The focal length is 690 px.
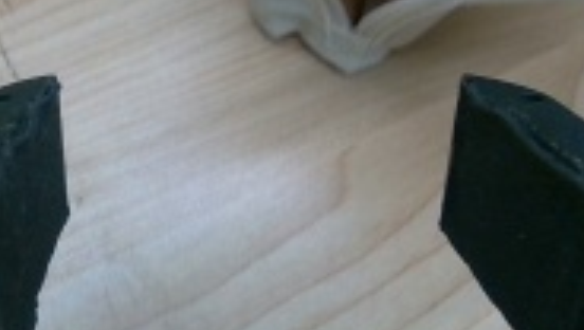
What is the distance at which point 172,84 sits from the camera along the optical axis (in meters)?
0.195

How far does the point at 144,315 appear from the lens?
15.7 centimetres

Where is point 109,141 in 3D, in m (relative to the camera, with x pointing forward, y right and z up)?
(0.181, -0.049, 0.006)

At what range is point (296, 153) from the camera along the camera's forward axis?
19.0 centimetres

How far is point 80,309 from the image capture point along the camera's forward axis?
155mm

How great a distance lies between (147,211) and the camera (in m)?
0.172

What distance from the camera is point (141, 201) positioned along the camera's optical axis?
0.568ft

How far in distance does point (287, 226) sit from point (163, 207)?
32 mm

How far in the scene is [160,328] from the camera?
6.17 inches

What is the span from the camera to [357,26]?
0.623 ft

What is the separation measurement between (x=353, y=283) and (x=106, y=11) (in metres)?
0.110

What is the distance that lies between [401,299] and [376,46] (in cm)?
7.1

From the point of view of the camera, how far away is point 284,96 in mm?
200

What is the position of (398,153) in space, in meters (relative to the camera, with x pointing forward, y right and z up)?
(0.196, 0.029, 0.003)

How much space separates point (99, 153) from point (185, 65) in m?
0.039

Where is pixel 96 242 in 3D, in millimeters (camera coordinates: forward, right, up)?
(165, -48, -19)

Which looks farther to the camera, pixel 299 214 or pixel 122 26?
pixel 122 26

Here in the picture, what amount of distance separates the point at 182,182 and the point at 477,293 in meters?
0.079

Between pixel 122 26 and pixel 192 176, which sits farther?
pixel 122 26

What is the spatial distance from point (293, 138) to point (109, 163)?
0.051 metres
